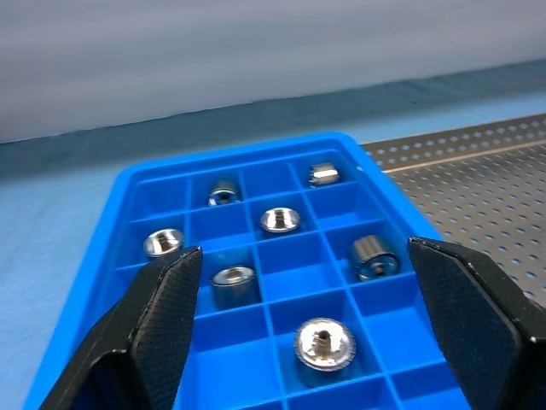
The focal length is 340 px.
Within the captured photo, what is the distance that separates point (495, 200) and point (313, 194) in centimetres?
18.3

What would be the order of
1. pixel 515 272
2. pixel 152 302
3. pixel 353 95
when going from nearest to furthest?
pixel 152 302 → pixel 515 272 → pixel 353 95

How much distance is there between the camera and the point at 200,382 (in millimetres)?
204

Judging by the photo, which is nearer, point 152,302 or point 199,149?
point 152,302

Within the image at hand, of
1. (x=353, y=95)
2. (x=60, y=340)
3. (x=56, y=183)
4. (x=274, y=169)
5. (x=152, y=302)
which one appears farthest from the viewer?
(x=353, y=95)

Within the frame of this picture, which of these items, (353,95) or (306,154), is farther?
(353,95)

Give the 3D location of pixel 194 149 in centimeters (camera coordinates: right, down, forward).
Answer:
(-11.2, -8.1, 47.8)

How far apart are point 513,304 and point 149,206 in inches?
12.14

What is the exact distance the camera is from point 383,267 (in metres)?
0.24

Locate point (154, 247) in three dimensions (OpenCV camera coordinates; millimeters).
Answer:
(-95, 33, 269)

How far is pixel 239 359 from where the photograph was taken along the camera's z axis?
0.702 ft

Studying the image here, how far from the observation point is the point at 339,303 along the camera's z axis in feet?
0.71

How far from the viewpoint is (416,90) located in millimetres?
588

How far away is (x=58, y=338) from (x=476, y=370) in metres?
0.19

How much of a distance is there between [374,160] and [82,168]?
39.2cm

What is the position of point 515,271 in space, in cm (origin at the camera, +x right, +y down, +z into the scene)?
(18.6, 4.9, 25.4)

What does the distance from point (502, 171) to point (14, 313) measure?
493 millimetres

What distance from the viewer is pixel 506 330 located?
0.201 feet

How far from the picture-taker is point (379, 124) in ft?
1.63

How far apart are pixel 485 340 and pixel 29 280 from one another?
0.36 meters

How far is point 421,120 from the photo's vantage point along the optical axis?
1.630 feet

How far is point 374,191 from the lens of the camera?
27.5 cm
